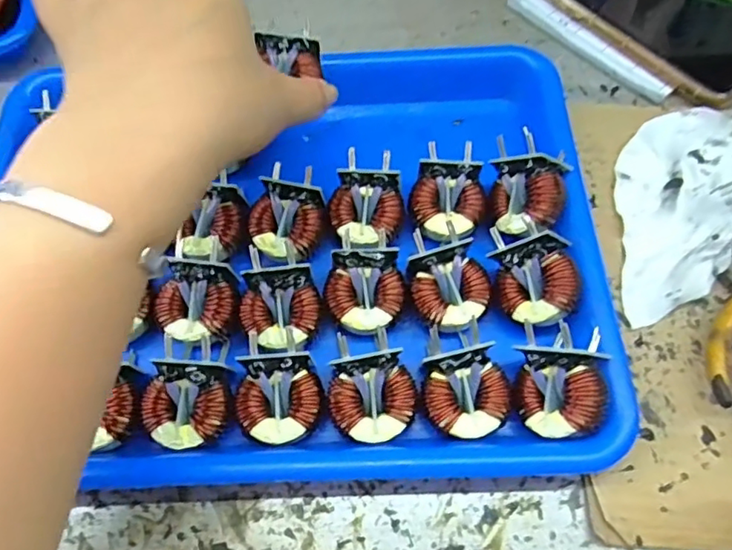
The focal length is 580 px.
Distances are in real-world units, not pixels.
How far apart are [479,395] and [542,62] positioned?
0.208 m

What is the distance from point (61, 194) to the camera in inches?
6.47

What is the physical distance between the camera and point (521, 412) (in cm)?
27.4

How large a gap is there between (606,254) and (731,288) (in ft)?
0.209

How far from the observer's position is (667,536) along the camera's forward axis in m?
0.260

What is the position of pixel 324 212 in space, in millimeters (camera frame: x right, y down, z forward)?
(-23, -34, 320)

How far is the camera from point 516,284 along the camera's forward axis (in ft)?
0.972

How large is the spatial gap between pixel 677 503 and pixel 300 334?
19.1 centimetres

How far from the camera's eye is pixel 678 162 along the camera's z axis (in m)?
0.339

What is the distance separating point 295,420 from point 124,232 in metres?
0.132

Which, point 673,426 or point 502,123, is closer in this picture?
point 673,426

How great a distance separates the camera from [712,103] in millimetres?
364

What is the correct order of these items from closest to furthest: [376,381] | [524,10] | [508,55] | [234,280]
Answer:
[376,381], [234,280], [508,55], [524,10]

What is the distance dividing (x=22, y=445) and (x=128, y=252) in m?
0.072

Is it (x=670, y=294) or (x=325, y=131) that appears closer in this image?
(x=670, y=294)

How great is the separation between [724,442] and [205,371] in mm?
248

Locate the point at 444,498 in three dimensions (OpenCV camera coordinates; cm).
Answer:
(3.7, 10.4, 27.2)

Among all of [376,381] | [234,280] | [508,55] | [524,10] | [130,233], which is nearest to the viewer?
[130,233]

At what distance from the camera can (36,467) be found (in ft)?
0.616

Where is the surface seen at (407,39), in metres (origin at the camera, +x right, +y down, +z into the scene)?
(0.030, -0.166, 0.412)

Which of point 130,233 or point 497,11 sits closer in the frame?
point 130,233

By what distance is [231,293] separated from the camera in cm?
30.0

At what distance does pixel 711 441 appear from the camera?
0.278m
